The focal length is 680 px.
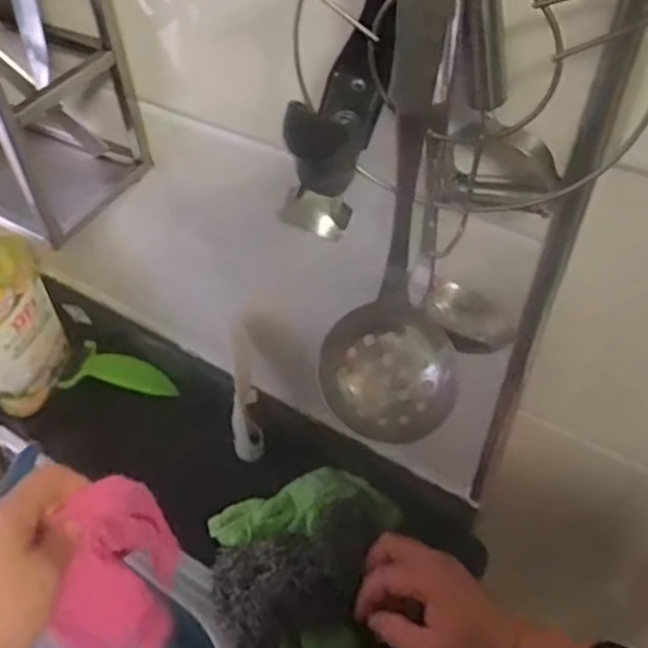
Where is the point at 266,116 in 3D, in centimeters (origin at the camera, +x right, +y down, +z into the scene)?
(-4.0, -14.1, 43.3)

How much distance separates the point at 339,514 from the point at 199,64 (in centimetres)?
40.2

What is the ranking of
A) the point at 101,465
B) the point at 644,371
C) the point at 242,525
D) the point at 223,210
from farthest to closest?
the point at 101,465 → the point at 242,525 → the point at 644,371 → the point at 223,210

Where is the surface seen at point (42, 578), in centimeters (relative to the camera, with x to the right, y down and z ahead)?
(-15.5, 13.2, 39.0)

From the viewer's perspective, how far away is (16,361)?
0.679m

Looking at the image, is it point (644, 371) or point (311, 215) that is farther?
point (644, 371)

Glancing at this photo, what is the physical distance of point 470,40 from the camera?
0.283 metres

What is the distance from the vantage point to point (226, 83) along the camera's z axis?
0.429 metres

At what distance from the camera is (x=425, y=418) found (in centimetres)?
35.7

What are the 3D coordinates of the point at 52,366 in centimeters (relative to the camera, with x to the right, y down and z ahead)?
(-30.2, 4.1, 74.6)

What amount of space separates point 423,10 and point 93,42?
26.3cm

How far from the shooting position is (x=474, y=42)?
0.928 feet

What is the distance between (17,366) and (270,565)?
0.318 meters

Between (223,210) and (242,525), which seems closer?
(223,210)

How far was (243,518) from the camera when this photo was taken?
667 mm

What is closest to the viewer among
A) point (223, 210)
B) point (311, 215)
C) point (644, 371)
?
point (311, 215)

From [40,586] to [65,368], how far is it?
0.416m

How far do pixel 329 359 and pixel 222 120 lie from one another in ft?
0.622

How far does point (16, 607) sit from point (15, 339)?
0.346 metres

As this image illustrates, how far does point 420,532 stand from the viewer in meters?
0.670

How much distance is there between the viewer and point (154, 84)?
17.36 inches

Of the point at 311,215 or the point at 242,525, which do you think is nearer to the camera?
the point at 311,215

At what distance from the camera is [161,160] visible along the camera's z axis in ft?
1.623
